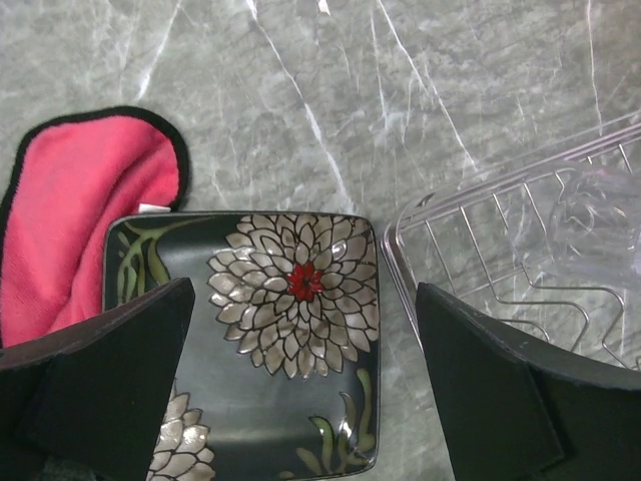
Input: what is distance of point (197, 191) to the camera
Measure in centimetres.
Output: 30.4
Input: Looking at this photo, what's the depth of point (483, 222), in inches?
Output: 13.0
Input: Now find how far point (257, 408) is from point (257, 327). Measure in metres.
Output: 0.060
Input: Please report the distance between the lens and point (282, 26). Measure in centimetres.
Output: 31.7
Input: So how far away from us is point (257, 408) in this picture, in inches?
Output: 11.5
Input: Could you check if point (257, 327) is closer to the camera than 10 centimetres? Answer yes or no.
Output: no
